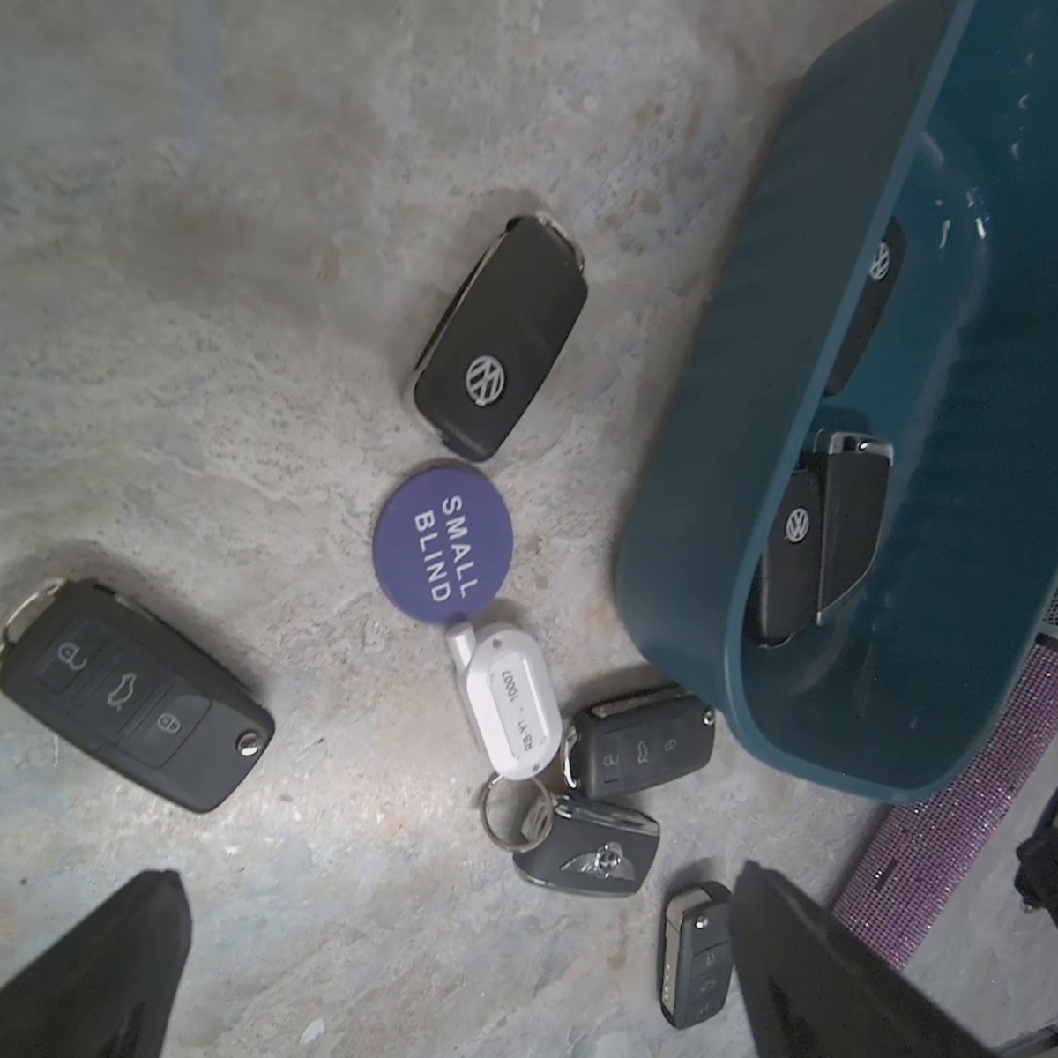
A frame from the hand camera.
1. Length of the white tag? I need it in centimetres.
5.6 centimeters
2. Camera distance of the purple disc? I need it in centimetres.
18.4 centimeters
3. What does the white tag measure across? I need it in centimetres.
3.0 centimeters
4. How far from the camera would you say the winged-badge fob at 592,846 is? I need it in centimetres.
21.7 centimeters
5. Please tell me the depth of the black flip fob at 132,682 as seen from the camera. I need it in centimetres.
14.3 centimeters
